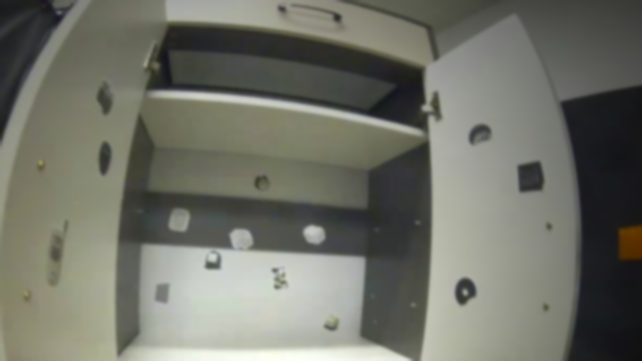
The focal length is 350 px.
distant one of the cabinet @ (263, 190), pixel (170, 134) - The cabinet @ (263, 190).
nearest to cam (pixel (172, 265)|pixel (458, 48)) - Pixel (458, 48).
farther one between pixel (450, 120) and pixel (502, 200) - Pixel (450, 120).
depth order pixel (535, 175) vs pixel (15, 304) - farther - Pixel (535, 175).
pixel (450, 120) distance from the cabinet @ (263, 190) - 396 millimetres.
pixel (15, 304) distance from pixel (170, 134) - 493 millimetres.
